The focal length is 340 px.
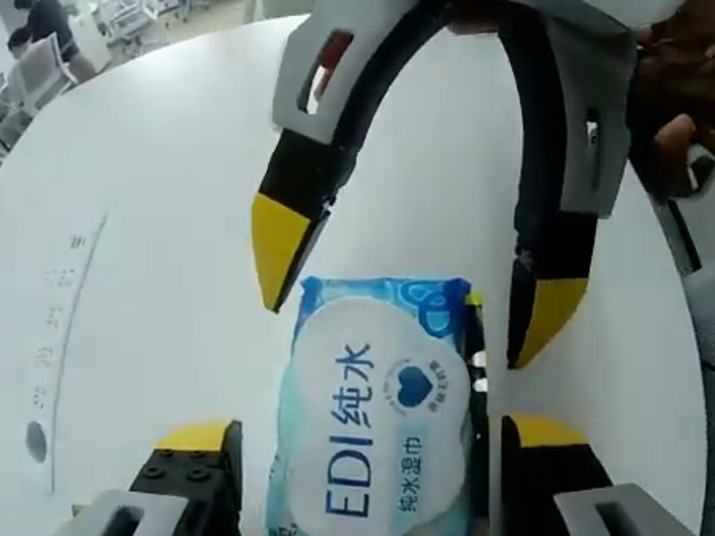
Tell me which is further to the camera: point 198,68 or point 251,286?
point 198,68

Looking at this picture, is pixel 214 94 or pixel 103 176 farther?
pixel 214 94

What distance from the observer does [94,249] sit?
0.853 ft

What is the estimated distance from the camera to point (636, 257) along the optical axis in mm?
217

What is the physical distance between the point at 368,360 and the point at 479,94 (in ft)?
1.061

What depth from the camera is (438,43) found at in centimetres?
38.1

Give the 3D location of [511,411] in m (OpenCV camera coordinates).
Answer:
(0.094, 0.088, 0.178)

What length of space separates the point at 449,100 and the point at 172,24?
156.63 inches

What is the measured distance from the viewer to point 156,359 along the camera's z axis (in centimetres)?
20.7

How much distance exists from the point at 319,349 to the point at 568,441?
3.96 inches

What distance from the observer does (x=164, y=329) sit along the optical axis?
8.59 inches

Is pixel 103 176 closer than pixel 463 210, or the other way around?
pixel 463 210

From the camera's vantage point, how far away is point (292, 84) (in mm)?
87

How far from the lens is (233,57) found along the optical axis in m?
0.405

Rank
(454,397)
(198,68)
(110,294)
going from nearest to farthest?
1. (454,397)
2. (110,294)
3. (198,68)

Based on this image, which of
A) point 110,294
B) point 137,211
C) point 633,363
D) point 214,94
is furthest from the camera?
point 214,94

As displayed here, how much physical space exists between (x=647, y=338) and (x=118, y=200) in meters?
0.508

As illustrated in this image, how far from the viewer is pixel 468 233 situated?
0.237 meters

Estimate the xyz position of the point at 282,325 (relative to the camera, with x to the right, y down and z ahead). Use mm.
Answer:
(-49, 38, 214)

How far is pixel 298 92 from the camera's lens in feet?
0.288

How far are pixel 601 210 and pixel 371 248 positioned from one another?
0.543 feet

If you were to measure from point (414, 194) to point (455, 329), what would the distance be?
0.140 meters

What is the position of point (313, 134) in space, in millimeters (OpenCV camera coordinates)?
(-13, -39, 92)
